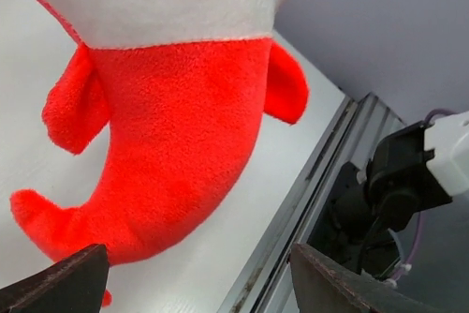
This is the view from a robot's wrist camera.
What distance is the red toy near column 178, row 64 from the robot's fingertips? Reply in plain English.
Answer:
The gap from the gripper tips to the red toy near column 178, row 64 is around 7 cm.
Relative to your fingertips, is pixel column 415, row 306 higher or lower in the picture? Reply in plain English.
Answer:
In the picture, pixel column 415, row 306 appears lower than the fingertips.
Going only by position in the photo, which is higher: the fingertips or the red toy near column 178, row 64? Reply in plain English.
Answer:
The red toy near column 178, row 64 is higher in the photo.
